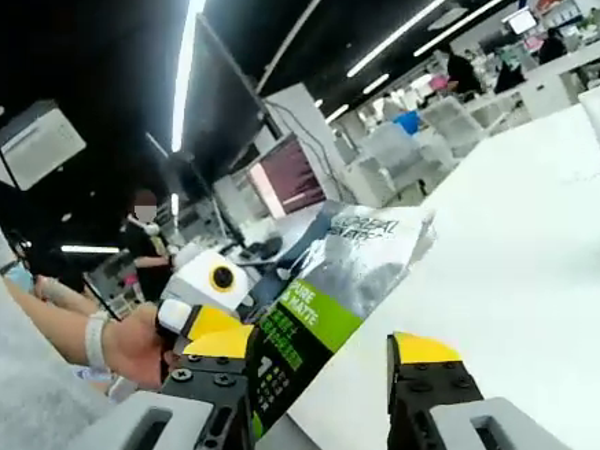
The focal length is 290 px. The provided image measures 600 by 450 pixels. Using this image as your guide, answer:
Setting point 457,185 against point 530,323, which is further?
point 457,185

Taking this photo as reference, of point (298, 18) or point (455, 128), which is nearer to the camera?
point (455, 128)

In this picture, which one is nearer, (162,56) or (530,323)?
(530,323)

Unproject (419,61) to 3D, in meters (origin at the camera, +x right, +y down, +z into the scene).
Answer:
(2.542, -3.458, 5.101)

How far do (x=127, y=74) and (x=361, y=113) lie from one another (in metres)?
4.42

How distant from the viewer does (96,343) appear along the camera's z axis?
9.27 inches

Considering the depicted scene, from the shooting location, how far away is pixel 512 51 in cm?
324.3

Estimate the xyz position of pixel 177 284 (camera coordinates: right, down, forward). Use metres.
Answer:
(-0.114, 0.058, 0.253)

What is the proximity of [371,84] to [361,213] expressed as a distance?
6.01 m

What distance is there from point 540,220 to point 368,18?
4.51 metres

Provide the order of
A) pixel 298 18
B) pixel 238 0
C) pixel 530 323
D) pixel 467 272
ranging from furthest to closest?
pixel 298 18 > pixel 238 0 > pixel 467 272 > pixel 530 323

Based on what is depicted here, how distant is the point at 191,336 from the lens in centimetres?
17.5

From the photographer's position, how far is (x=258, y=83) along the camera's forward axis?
4.17m

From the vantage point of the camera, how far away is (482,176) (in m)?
0.70

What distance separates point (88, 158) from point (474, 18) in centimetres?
709.1

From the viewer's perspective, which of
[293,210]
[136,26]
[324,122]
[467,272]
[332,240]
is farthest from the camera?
[324,122]

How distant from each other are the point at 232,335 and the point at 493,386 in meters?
0.26

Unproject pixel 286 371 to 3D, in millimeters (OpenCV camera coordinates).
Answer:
(-7, 68, 122)

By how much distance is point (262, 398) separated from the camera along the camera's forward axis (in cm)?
12.0

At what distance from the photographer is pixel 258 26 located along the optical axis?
2670 millimetres

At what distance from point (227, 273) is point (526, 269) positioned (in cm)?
37.5

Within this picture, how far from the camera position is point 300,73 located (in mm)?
4610

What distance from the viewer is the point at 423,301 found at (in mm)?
408
